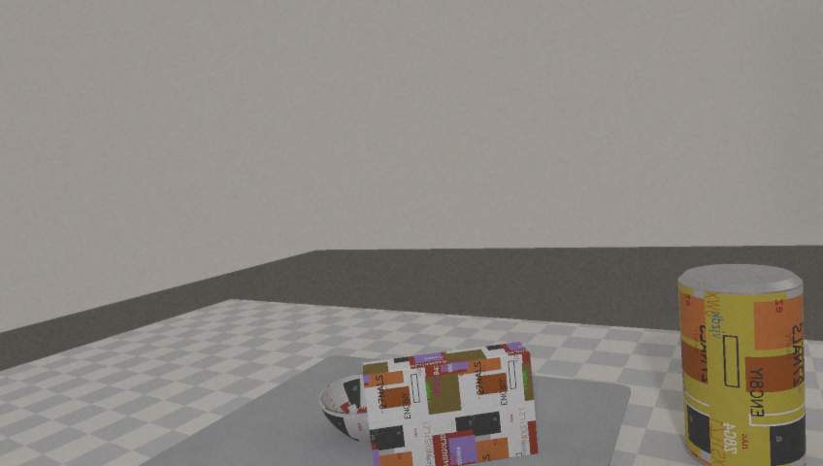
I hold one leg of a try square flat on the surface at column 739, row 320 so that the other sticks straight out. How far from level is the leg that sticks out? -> 0 degrees
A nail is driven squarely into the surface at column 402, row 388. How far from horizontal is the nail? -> 0 degrees
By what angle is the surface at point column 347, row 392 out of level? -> 64 degrees
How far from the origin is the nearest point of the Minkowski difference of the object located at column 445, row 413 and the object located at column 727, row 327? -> 9.7 cm
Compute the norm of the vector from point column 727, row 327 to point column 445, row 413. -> 18.2 cm
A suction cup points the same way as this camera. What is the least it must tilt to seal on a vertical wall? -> 7 degrees
